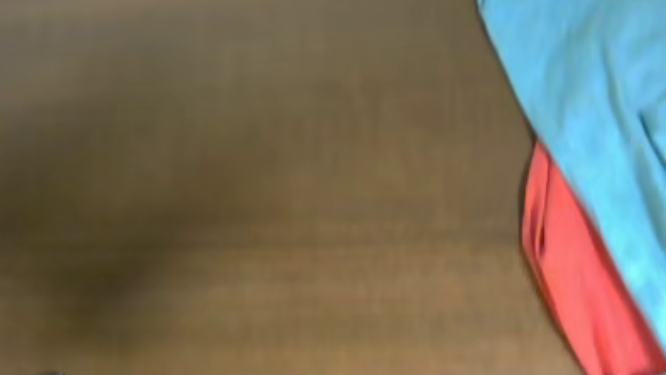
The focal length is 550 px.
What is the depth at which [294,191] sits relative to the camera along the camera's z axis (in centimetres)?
42.2

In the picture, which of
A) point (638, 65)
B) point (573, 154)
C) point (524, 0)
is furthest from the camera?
point (524, 0)

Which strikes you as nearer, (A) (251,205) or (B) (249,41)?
(A) (251,205)

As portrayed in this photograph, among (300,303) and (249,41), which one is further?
(249,41)

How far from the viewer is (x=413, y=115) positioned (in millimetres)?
447

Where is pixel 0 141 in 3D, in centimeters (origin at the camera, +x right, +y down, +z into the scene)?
(-28.8, -4.0, 47.2)

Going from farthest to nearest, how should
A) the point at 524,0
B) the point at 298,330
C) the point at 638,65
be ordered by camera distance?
the point at 524,0 → the point at 638,65 → the point at 298,330

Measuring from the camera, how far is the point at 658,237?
35.7cm

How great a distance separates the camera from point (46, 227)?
42.7cm

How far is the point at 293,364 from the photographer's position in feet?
1.181

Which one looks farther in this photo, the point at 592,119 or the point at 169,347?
the point at 592,119

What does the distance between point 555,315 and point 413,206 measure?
12.2 cm

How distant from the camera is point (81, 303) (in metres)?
0.393

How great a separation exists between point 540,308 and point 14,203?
0.409 meters

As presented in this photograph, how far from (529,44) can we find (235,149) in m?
0.261

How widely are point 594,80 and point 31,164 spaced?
0.461 m

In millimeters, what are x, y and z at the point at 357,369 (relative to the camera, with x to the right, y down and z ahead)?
(16, 119, 356)

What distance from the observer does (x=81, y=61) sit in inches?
20.01

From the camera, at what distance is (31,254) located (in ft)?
1.365

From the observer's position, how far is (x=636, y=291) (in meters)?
0.345

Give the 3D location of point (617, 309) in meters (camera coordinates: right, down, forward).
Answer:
(0.184, 0.079, 0.351)

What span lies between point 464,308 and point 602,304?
87 millimetres

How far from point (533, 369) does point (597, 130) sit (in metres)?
0.181
